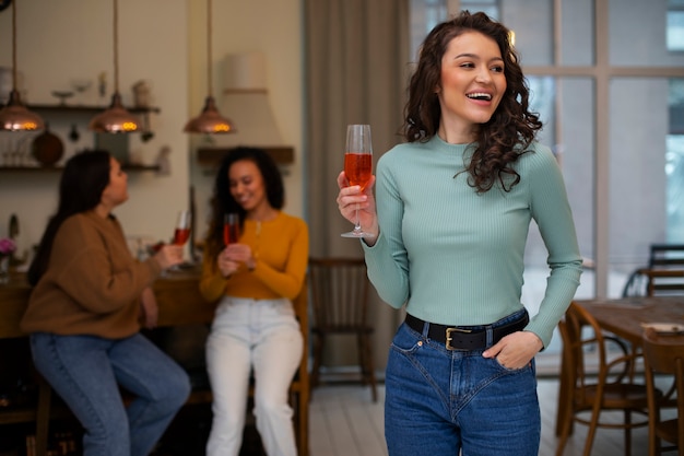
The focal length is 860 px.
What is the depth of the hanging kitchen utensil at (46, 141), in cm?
519.5
